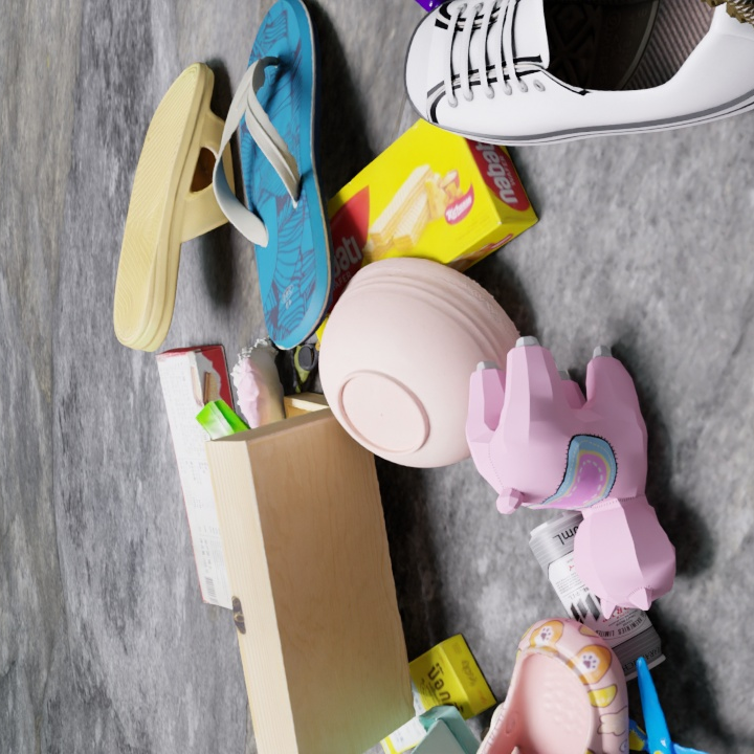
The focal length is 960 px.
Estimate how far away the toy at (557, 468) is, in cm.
56.1
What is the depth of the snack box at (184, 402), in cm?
99.6
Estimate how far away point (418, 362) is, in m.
0.606
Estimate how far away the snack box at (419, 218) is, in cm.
67.4
